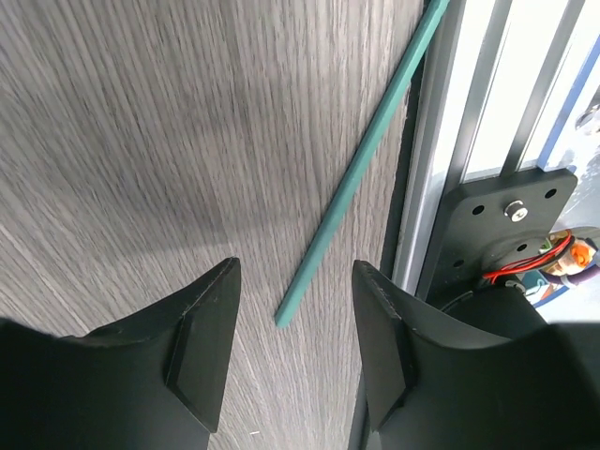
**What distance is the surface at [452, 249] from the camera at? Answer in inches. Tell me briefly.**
The camera is 7.8 inches from the surface at [452, 249].

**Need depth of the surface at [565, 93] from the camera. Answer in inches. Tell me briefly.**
Around 5.9 inches.

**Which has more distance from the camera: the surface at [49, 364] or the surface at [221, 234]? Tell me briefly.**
The farther one is the surface at [221, 234].

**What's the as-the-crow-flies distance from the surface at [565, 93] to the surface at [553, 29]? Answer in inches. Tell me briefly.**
Estimated: 1.2 inches.

